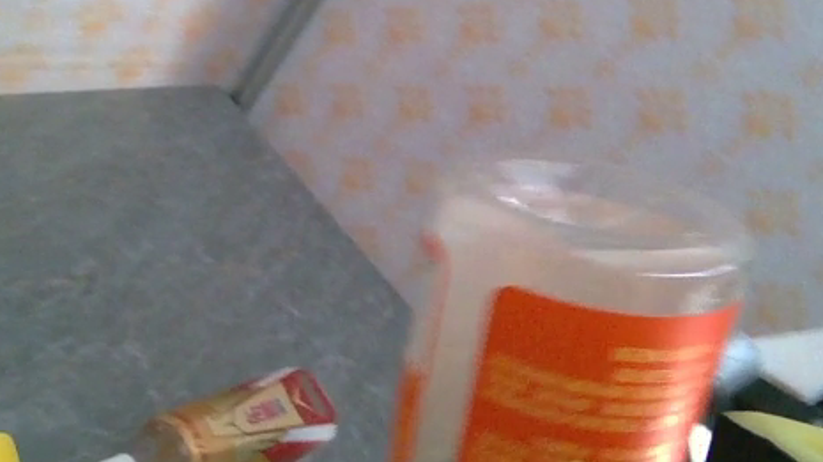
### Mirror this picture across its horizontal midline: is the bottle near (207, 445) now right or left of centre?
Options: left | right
left

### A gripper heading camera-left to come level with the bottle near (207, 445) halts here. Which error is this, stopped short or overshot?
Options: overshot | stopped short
stopped short

